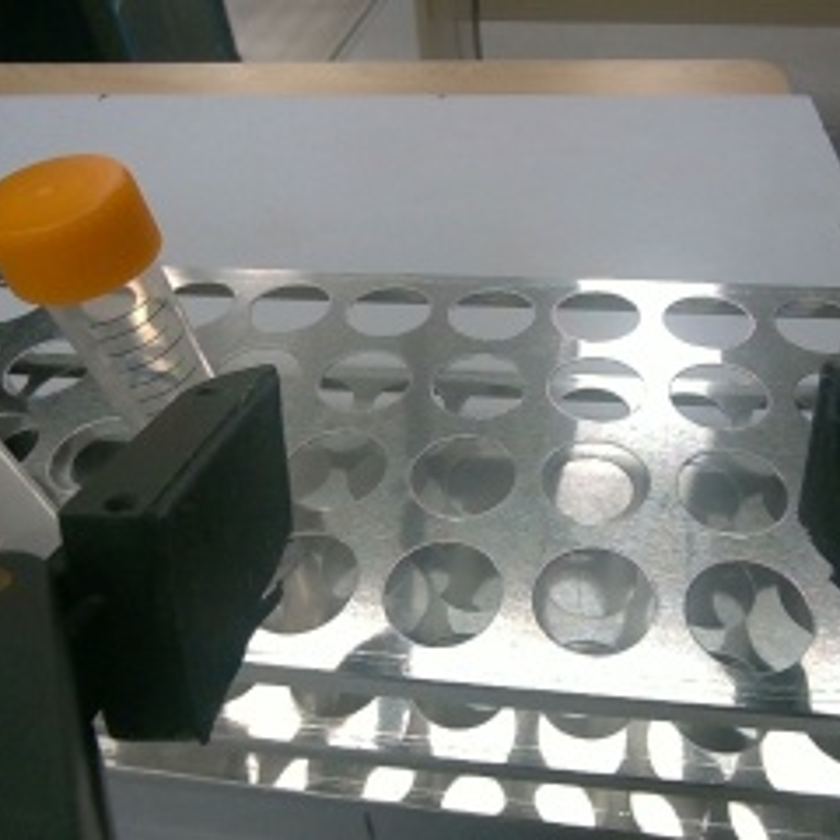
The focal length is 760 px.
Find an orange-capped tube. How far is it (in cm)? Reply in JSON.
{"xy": [64, 218], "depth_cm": 9.7}
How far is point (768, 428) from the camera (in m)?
0.136
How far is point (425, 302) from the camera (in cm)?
17.5
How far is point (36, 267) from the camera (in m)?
0.099
